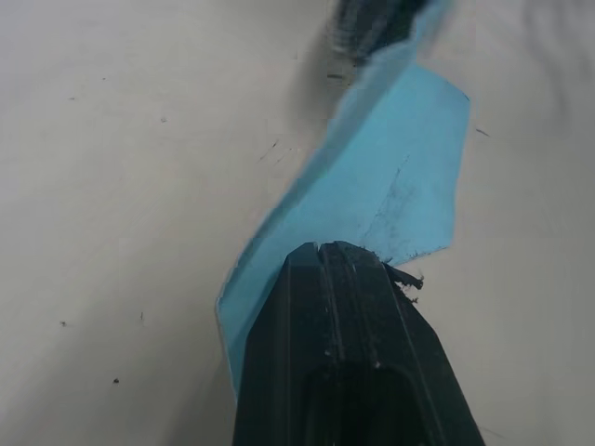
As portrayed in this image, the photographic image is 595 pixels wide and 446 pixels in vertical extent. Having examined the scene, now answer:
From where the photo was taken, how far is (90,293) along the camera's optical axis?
9.0 centimetres

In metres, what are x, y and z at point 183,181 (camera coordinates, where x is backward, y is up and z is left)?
(-0.108, 0.012, 0.034)

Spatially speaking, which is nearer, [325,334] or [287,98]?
[325,334]

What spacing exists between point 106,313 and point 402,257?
0.271 ft

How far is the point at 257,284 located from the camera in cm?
8.6

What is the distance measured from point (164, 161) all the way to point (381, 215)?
0.068m

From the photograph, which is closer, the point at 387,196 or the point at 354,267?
the point at 354,267

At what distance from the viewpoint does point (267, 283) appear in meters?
0.086

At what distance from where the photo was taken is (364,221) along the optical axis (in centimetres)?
10.8

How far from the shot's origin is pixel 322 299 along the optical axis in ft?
0.215

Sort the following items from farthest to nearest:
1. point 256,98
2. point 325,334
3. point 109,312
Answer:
point 256,98 > point 109,312 > point 325,334

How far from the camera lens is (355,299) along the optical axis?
6.5 centimetres

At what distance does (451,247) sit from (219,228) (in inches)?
2.98

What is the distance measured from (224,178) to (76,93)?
5.6 cm

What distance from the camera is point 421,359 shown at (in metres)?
0.060

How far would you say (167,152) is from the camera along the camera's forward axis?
0.112 m

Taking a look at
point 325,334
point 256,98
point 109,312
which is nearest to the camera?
point 325,334

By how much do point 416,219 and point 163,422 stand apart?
88mm

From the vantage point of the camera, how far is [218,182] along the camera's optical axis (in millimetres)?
109

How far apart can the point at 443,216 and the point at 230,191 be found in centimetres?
7.0

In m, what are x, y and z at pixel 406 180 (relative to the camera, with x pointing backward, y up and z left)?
(-0.116, 0.013, -0.034)

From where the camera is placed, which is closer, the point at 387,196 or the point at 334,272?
the point at 334,272

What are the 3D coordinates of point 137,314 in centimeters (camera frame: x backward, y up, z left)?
(-9.0, -2.3, 4.0)
